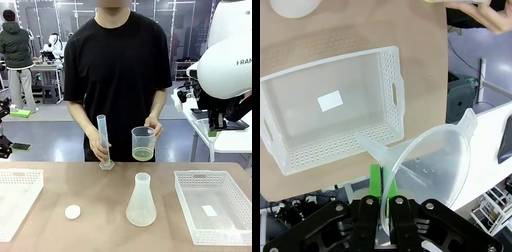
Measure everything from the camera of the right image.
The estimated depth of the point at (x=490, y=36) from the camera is 176.8 centimeters.
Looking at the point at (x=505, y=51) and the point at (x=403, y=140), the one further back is the point at (x=505, y=51).
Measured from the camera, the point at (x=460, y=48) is 169.3 centimeters away.
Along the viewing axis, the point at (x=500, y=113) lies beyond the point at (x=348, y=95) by 28.7 centimeters.
